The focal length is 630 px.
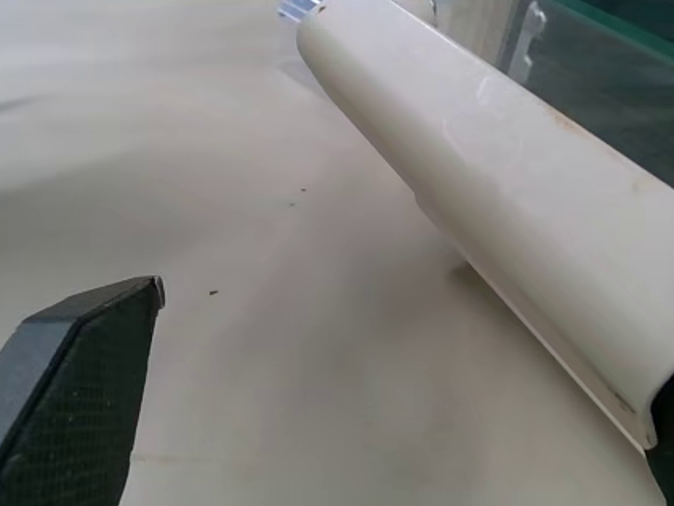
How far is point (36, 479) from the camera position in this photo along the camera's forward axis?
0.208 feet

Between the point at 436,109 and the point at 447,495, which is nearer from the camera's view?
the point at 436,109

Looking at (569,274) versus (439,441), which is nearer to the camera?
(569,274)

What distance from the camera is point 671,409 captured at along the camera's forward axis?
0.07 meters

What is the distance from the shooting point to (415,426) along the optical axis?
0.733ft

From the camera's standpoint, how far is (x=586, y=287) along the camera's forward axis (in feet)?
0.26

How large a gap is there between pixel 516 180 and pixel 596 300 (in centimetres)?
2.4

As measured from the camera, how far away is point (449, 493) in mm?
200

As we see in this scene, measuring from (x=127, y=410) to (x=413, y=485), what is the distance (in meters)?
0.14

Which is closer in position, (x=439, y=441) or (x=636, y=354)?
(x=636, y=354)

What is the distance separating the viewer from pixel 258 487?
19.4 centimetres

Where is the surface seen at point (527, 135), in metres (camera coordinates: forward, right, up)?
(0.097, 0.029, 0.018)

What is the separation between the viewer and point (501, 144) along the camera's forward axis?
9.8 cm

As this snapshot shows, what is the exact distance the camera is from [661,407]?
0.253 feet

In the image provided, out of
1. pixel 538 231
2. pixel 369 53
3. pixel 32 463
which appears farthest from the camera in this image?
pixel 369 53

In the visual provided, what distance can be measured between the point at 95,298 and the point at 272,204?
9.90 inches

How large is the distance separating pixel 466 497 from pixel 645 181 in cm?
14.6

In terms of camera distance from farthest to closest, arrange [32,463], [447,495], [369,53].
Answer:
[447,495], [369,53], [32,463]

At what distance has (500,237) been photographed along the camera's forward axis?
3.65 inches

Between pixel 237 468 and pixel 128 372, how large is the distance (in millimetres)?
123

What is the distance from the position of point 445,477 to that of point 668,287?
0.489ft

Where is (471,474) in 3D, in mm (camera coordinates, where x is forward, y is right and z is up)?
(207, 45, -74)

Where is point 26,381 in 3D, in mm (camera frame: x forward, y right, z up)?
(66, -32, -13)
